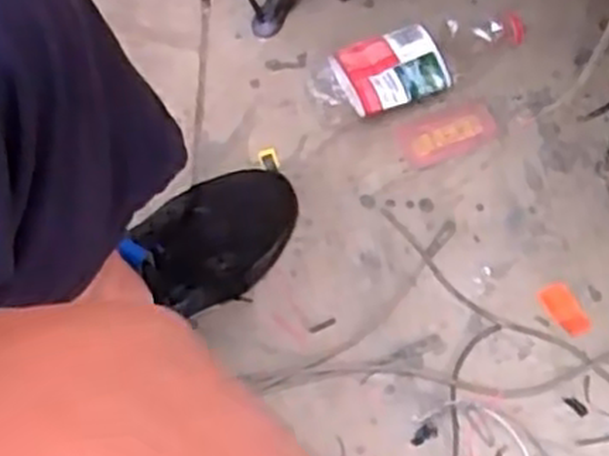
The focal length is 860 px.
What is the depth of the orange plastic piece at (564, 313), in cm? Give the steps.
Endpoints: (547, 285), (581, 336)
Physical size ≈ 5.3 cm
Size in pixels = √((581 − 547)² + (336 − 285)²) = 61 px
Distance from the camera = focal length × physical size ÷ size in pixels = 860 × 5.3 ÷ 61 = 74.7 cm
